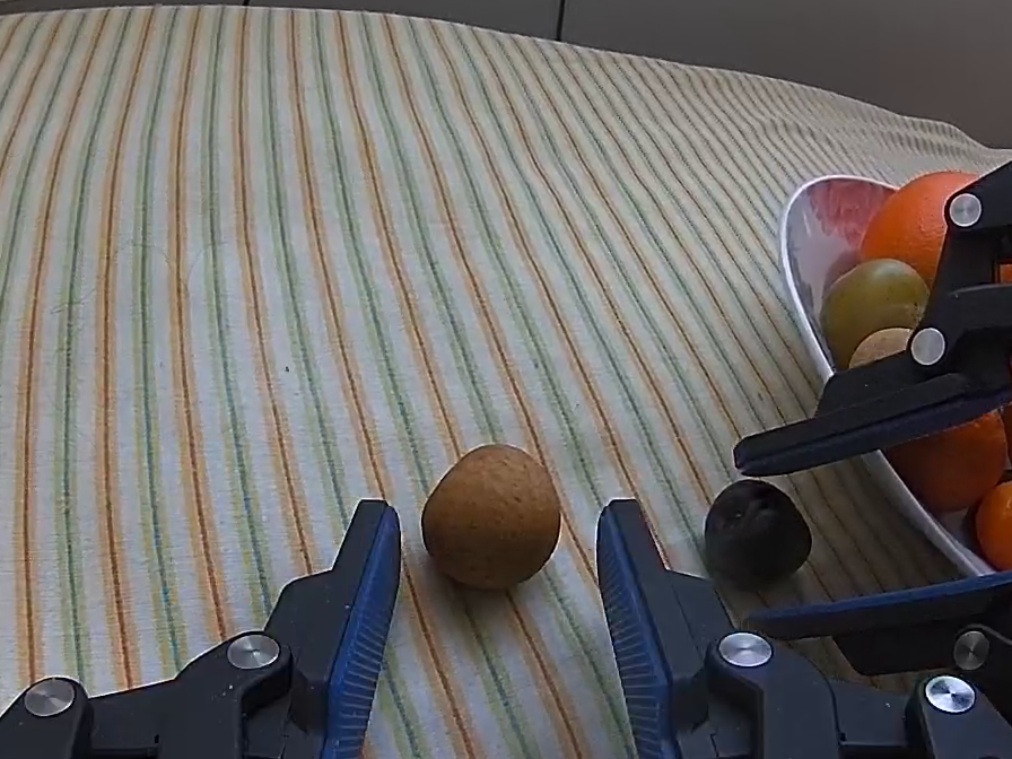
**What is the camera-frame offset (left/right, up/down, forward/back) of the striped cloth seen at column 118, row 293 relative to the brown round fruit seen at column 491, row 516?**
8.8 centimeters left, 4.2 centimeters up, 2.8 centimeters forward

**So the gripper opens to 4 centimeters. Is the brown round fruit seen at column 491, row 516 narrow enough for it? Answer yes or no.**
yes

